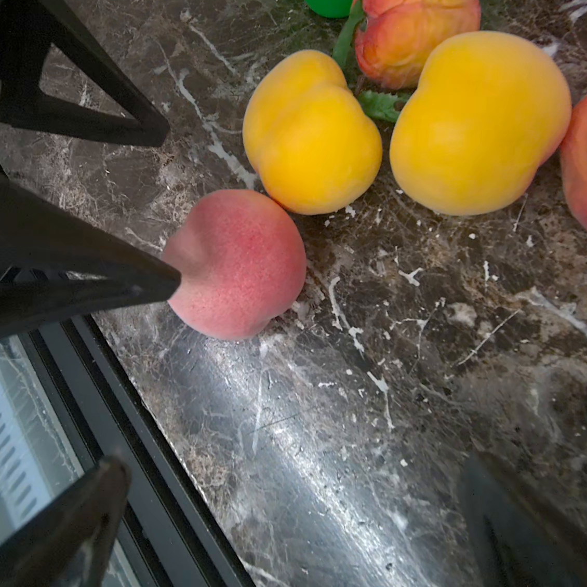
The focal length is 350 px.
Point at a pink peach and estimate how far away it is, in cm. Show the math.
Pixel: (240, 263)
Edge pixels: (189, 325), (280, 206)
Apparent size = √((280 - 189)² + (325 - 206)²) = 150 px
Real size ≈ 7.9 cm
Depth = focal length × real size / apparent size = 350 × 7.9 / 150 = 18.4 cm
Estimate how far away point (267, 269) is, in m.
0.179
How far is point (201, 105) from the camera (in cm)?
30.0
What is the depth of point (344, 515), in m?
0.197
